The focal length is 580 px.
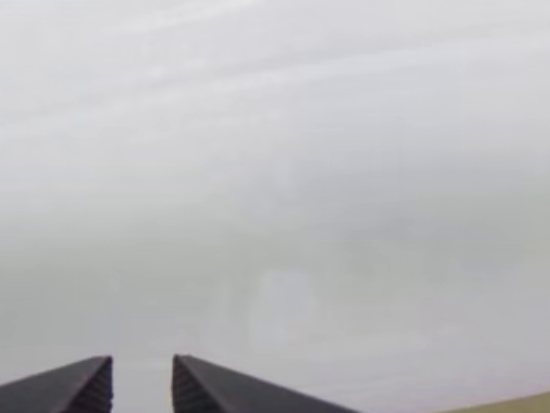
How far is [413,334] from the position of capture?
0.546m

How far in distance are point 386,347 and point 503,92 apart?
0.276m

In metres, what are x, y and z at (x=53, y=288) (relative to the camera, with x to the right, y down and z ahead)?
(-0.209, 0.079, 0.520)

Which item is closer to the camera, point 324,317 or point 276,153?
point 276,153

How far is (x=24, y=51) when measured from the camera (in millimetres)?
378

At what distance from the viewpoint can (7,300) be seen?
20.93 inches

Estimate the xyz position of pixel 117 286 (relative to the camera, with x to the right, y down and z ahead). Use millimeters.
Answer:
(-143, 74, 516)

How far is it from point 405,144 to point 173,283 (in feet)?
0.776

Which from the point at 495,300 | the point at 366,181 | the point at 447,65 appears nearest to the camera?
the point at 447,65

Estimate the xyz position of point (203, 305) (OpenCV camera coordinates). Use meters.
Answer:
(-0.064, 0.091, 0.528)

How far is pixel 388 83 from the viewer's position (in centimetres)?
39.9

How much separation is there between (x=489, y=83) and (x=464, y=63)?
0.088ft

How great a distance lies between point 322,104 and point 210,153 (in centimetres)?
9.2

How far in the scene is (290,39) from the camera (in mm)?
380

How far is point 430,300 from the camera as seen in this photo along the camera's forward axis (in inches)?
20.54

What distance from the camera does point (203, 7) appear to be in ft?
1.198

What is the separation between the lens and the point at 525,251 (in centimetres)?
48.8

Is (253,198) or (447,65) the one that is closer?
(447,65)

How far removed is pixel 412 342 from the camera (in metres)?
0.553

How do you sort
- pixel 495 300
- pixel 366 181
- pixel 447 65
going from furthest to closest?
pixel 495 300 > pixel 366 181 > pixel 447 65

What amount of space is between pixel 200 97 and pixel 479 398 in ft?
1.513

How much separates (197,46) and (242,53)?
0.102 ft

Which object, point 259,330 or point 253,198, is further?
point 259,330
